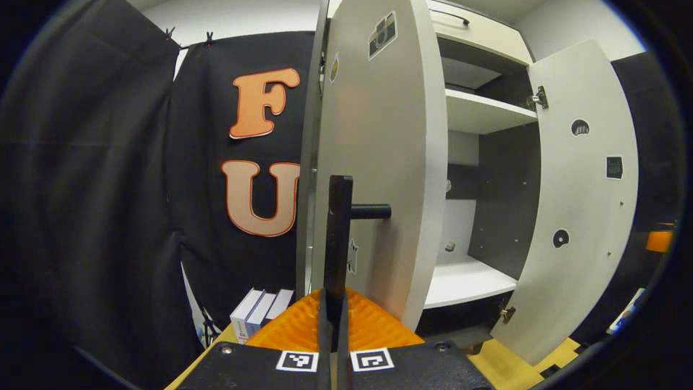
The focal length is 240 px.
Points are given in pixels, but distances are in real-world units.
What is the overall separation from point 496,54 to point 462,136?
13.0 centimetres

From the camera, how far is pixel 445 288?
0.610 ft

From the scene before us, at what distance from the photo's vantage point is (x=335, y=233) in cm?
9.9

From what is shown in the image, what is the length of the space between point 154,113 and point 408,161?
14.53 inches

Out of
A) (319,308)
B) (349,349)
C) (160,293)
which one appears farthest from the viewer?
(160,293)

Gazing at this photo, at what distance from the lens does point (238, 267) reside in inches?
12.85

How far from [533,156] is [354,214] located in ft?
0.65

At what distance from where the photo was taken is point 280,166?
316 millimetres

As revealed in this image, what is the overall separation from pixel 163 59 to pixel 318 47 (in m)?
0.33

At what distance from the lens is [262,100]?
0.30 metres

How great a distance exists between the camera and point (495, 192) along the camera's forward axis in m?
0.23

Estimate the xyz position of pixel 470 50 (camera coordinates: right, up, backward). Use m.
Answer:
(0.118, 0.146, -0.151)

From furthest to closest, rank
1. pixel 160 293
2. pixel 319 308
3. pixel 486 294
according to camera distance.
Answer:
pixel 160 293 → pixel 486 294 → pixel 319 308

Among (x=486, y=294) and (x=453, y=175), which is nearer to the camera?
(x=486, y=294)

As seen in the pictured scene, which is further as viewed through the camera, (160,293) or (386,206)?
(160,293)

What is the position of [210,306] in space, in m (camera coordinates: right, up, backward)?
(-0.240, -0.239, -0.322)

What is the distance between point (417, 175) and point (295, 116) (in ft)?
0.91

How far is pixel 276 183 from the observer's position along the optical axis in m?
0.32

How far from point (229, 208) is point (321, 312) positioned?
27.1 cm

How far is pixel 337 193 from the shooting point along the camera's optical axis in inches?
3.81

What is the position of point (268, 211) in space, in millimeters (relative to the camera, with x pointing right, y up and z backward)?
(-113, -28, -323)

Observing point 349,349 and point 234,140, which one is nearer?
point 349,349

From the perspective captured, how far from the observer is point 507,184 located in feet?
0.70
